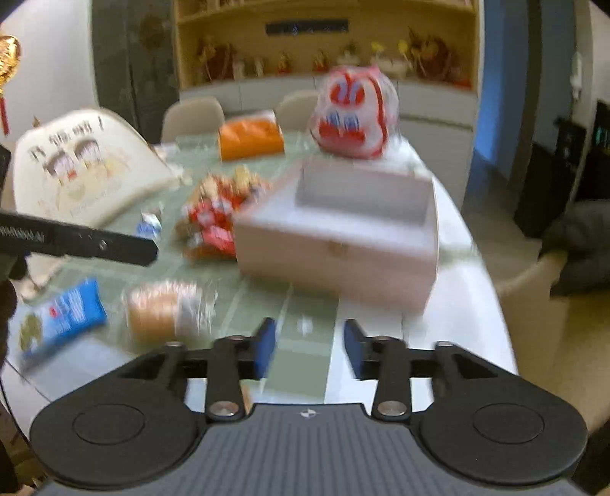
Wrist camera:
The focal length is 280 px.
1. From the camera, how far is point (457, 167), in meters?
1.309
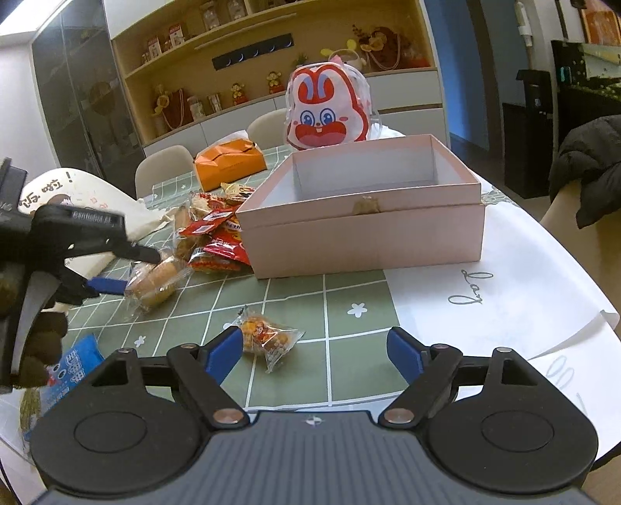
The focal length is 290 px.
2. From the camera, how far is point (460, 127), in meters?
2.838
